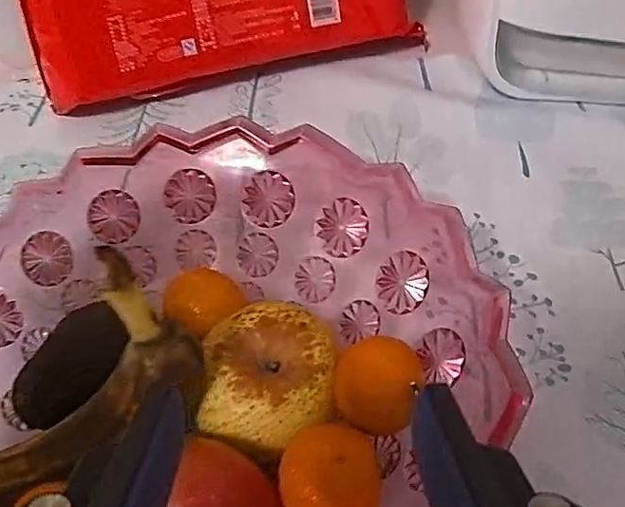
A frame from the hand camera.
**What is the range offset of the pink plastic plate at <200, 153> behind pixel <199, 468>? Answer in a sentence.**
The pink plastic plate at <200, 153> sits 0.114 m further back.

**From the camera, how far is pixel <509, 267>? Tell me briefly.**
Roughly 0.320 m.

**How much distance separates the camera from the browned banana at <96, 428>? Answer in a sentence.**
The camera is 0.212 m from the browned banana at <96, 428>.

**Of the dark avocado at <67, 357> and pixel <148, 49>, which one is farther from the camera? Answer in a sentence.**
The more distant is pixel <148, 49>.

**Next: depth of pixel <624, 203> minus depth of pixel <34, 253>. Answer in a sentence.**
Pixel <624, 203> sits 0.060 m further back.

**Which one is farther, camera-wise: pixel <6, 251> or pixel <108, 389>? Tell me briefly.**
Pixel <6, 251>, by depth.

**If you stretched a string from the dark avocado at <67, 357> straight to the yellow pear at <267, 371>, how long would it be? Tell me briefly.**
About 0.091 m apart.

